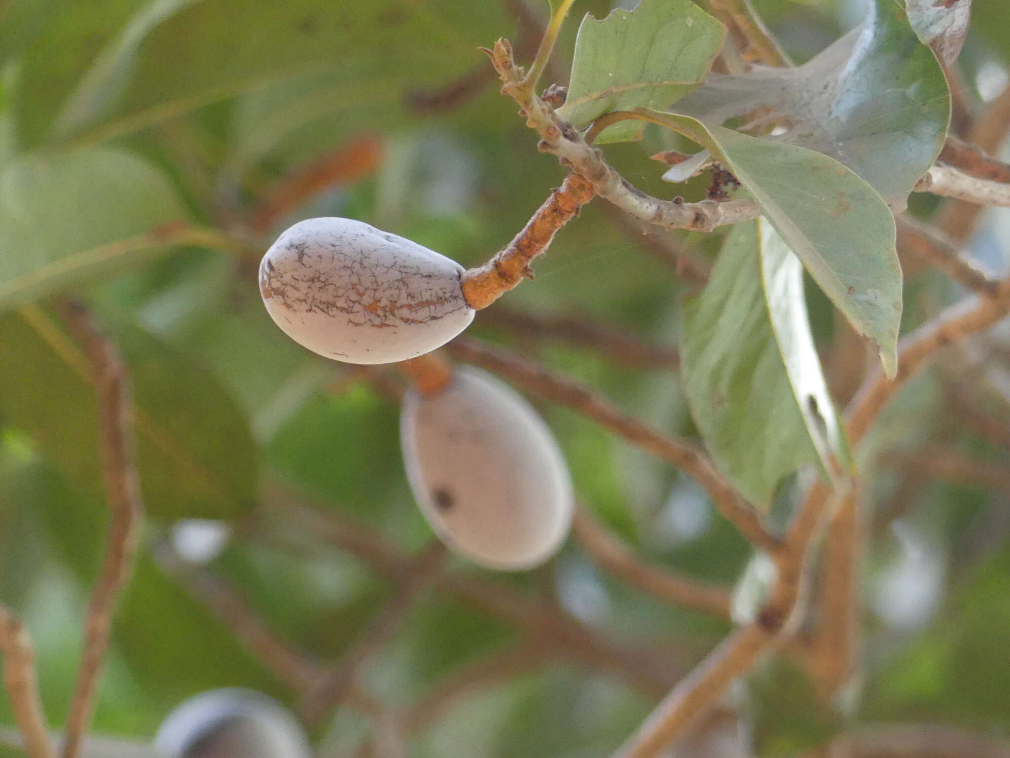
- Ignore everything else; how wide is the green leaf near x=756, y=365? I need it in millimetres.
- 21 millimetres.
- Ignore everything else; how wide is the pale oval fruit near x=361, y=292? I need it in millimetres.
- 17 millimetres.
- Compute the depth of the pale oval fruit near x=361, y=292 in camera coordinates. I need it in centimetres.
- 21.9 centimetres.
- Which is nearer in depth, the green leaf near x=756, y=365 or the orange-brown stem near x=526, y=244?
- The orange-brown stem.
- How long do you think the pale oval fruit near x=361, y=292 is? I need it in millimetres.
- 28 millimetres.
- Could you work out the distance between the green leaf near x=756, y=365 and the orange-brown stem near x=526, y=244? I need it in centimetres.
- 7.4 centimetres.
